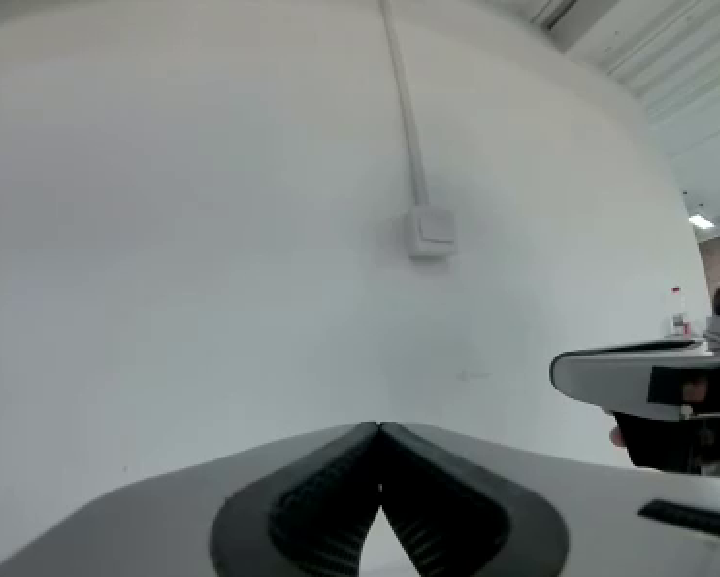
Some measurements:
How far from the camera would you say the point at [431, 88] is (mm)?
around 628 millimeters

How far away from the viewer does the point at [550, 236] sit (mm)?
around 632 millimeters

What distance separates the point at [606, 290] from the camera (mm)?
around 668 millimeters

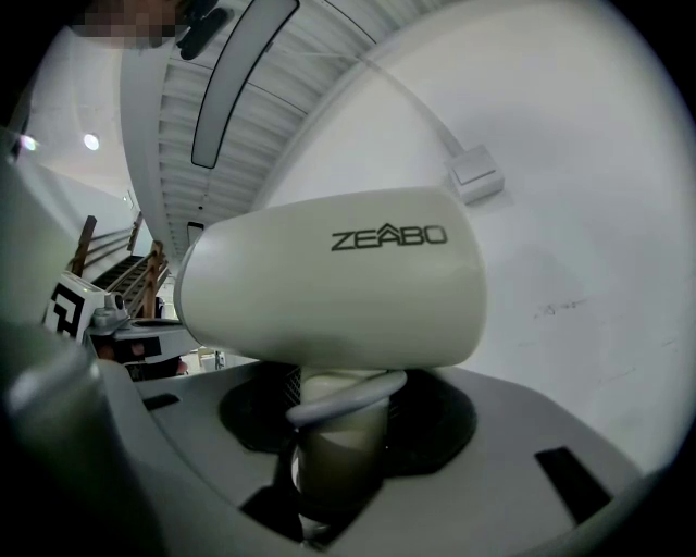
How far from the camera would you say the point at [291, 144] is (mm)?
around 1039 millimeters

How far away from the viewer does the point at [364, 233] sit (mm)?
around 61 millimeters

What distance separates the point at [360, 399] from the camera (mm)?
around 63 millimeters

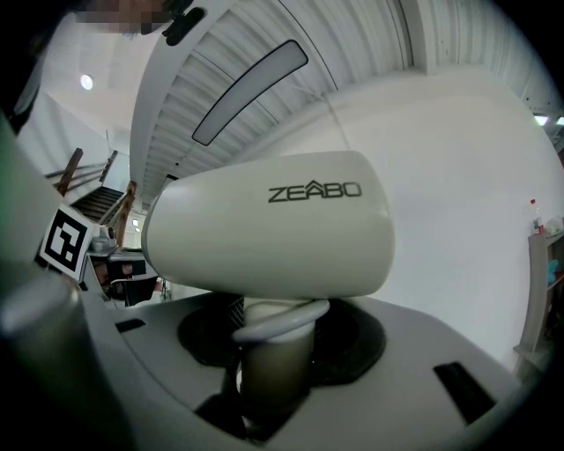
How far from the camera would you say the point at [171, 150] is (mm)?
around 1506 millimeters

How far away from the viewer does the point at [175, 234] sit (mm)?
around 65 millimeters

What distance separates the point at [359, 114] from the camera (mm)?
around 739 millimeters

